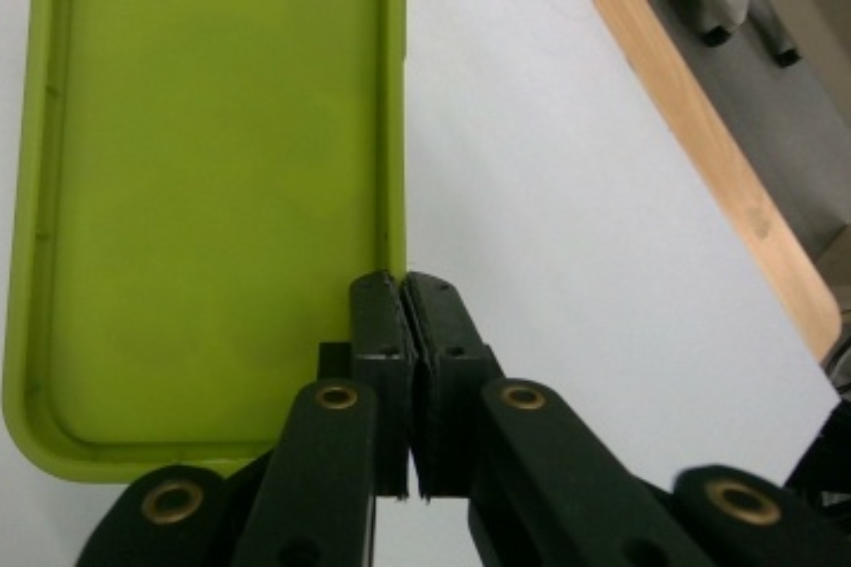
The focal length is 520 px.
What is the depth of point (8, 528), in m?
0.15
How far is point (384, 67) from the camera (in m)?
0.10
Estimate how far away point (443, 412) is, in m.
0.07
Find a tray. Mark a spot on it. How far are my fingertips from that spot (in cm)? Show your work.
Where the fingertips would meet: pixel (394, 313), depth ≈ 11.2 cm
Tray: pixel (209, 185), depth ≈ 9.4 cm
Forward = object depth - fingertip depth = 9.4 - 11.2 = -1.8 cm
Right of the fingertips ≈ -3.5 cm
Down from the fingertips ≈ -2.4 cm
Distance = sqrt(forward^2 + right^2 + down^2) = sqrt((-1.8)^2 + (-3.5)^2 + (-2.4)^2) = 4.6 cm
